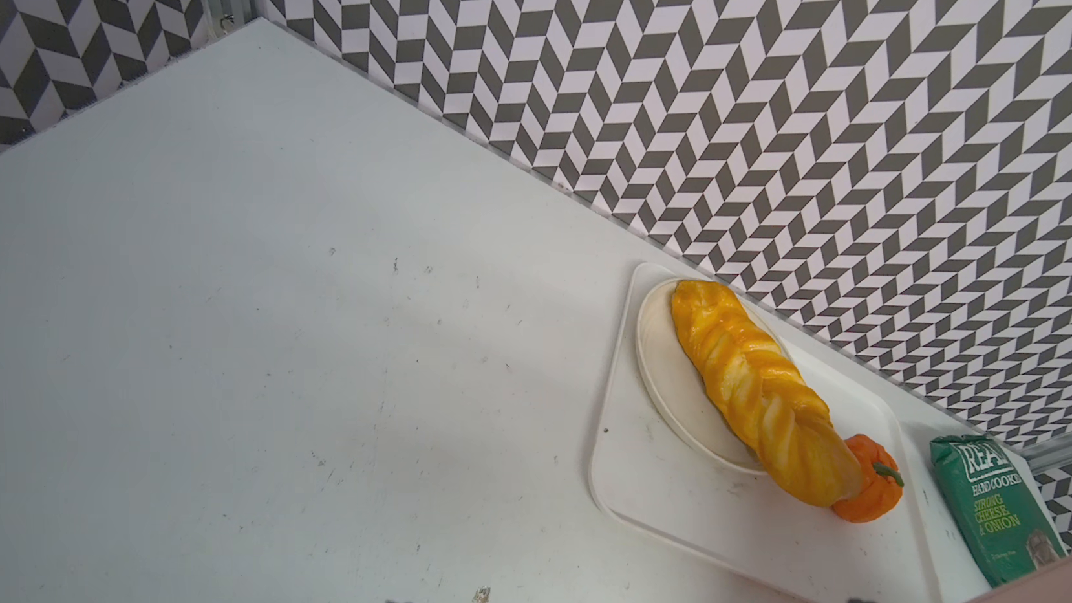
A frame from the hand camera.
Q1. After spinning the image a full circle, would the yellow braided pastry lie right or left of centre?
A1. right

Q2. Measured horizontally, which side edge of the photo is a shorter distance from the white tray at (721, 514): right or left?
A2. right

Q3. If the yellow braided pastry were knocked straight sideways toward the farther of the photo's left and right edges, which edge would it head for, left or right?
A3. left

